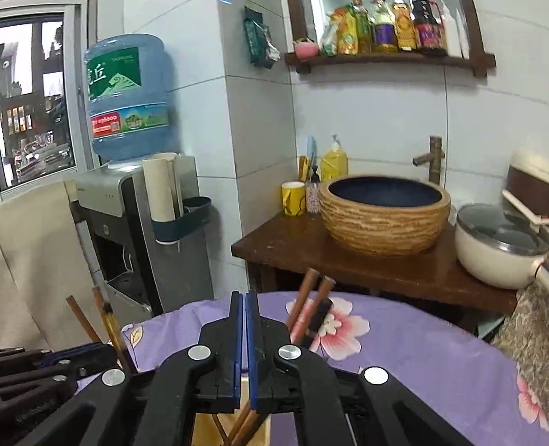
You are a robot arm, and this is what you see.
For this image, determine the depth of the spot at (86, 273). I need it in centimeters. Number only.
84.5

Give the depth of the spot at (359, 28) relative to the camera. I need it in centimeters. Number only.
72.3

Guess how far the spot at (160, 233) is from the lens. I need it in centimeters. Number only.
69.6

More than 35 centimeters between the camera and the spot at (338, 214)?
Yep

